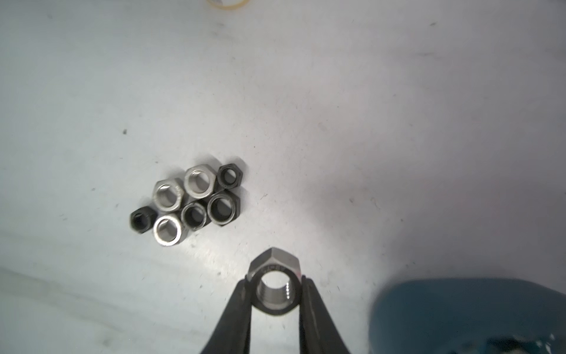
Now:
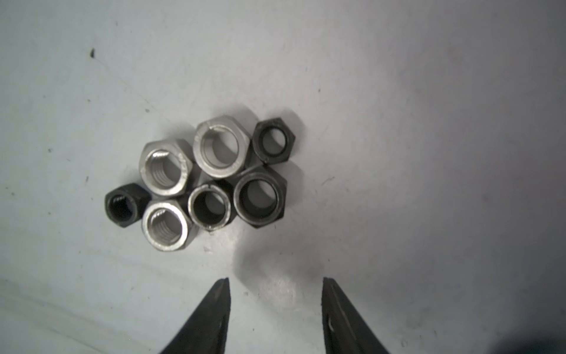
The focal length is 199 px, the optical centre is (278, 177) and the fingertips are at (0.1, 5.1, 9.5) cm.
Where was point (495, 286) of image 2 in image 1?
[366, 253]
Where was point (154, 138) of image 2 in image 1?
[161, 178]
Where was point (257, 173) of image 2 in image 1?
[220, 194]
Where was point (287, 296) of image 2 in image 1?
[245, 273]
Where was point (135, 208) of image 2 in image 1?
[149, 220]
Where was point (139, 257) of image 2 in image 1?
[149, 254]
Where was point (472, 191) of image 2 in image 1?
[344, 197]
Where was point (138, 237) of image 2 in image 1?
[149, 240]
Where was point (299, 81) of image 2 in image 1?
[243, 142]
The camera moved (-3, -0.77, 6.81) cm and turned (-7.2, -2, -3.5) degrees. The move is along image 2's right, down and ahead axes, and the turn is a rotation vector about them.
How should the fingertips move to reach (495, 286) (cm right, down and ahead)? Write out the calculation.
Same point in image 1: (366, 253)
Lens distortion: small
With the camera's turn undone = (366, 253) rotated by (7.2, 2, 3.5) degrees = (367, 232)
Shift in x = 367 - 495 = -128 px
Pixels from centre = 367 - 278 = 89 px
Depth = (focal length * move right - pixels from centre * move ahead) / shift = (199 * (-3) - 89 * 6.81) / (-128) = (-597 - 606.09) / (-128) = -1203.09 / (-128) = 9.4 cm
Right of the camera ≈ 10.3 cm
Down from the camera ≈ 4.8 cm
From the fingertips = (right, down, depth) - fingertips = (10.3, 4.8, 9.4) - (0.1, 5.1, 9.5) = (10.2, -0.3, -0.1) cm
Between the fingers? no
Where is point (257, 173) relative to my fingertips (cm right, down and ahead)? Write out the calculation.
Same point in image 1: (220, 194)
Lens distortion: small
With the camera's turn undone = (220, 194) rotated by (7.2, 2, 3.5) degrees = (227, 166)
Shift in x = 227 - 257 = -30 px
Pixels from centre = 227 - 278 = -51 px
Depth = (focal length * move right - pixels from centre * move ahead) / shift = (199 * (-3) - (-51) * 6.81) / (-30) = (-597 - (-347.31)) / (-30) = -249.69 / (-30) = 8.3 cm
Right of the camera = (x - centre x) * depth / focal length = (257 - 278) * 8.3 / 199 = -0.9 cm
Down from the camera = (y - centre y) * depth / focal length = (173 - 177) * 8.3 / 199 = -0.2 cm
From the fingertips = (right, down, depth) - fingertips = (-0.9, -0.2, 8.3) - (0.1, 5.1, 9.5) = (-1.0, -5.3, -1.2) cm
Between the fingers? no
